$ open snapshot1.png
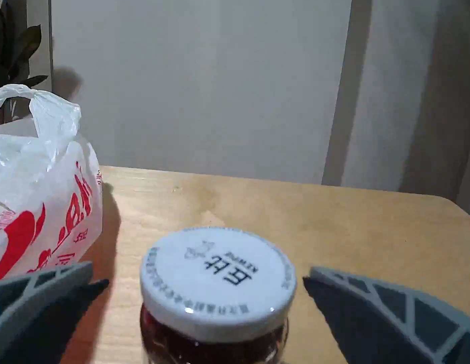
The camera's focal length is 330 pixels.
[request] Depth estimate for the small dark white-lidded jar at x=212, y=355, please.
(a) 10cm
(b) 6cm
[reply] a
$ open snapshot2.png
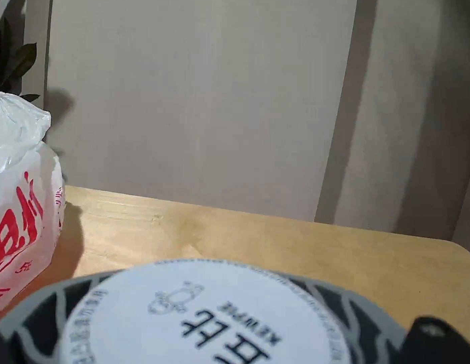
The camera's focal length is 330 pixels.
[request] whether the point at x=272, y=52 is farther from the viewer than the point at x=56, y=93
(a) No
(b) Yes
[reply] a
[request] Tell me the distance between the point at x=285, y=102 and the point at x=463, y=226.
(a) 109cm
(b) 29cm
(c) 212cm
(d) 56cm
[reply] a
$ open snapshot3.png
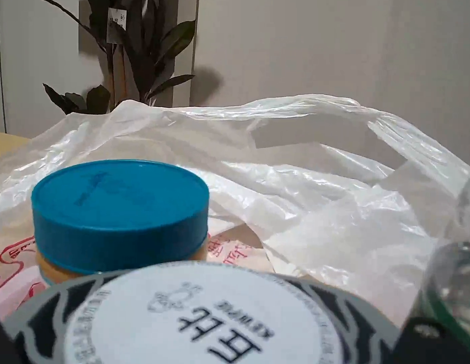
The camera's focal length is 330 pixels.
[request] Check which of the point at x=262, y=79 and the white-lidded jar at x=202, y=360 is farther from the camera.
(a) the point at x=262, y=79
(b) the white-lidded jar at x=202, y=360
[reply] a
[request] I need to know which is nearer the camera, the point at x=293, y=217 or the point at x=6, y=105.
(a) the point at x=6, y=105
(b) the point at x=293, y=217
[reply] b
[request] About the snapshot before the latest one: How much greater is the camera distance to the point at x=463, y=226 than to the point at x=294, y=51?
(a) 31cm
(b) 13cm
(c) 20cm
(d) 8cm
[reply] a
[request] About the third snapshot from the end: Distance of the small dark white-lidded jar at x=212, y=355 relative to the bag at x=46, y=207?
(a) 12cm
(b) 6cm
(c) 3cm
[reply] a
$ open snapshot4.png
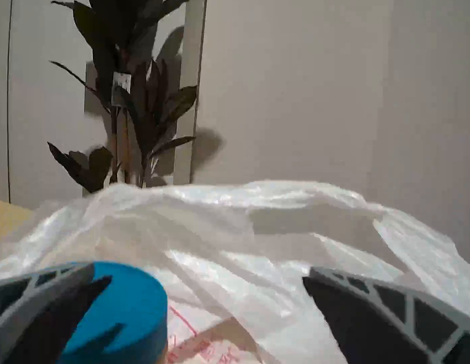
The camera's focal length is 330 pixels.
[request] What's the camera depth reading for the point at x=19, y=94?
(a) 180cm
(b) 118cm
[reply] a
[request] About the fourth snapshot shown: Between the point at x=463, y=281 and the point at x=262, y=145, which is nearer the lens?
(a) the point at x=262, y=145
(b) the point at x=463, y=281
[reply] b
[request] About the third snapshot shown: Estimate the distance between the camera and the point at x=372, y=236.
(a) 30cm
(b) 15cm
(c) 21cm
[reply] c
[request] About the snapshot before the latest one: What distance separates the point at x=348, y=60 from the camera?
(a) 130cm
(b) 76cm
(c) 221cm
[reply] a
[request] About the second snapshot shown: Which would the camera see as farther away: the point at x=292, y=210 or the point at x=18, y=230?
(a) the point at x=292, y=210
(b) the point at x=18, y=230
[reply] a
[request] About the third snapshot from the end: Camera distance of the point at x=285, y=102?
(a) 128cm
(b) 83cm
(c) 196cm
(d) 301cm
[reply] a
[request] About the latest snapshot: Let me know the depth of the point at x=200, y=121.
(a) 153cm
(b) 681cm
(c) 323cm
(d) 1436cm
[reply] a
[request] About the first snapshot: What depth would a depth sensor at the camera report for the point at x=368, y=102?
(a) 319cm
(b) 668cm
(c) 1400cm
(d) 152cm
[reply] d
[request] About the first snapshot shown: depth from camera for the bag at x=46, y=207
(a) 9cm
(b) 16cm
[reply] b
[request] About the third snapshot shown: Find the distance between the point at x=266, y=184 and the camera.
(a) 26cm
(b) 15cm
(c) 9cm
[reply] a
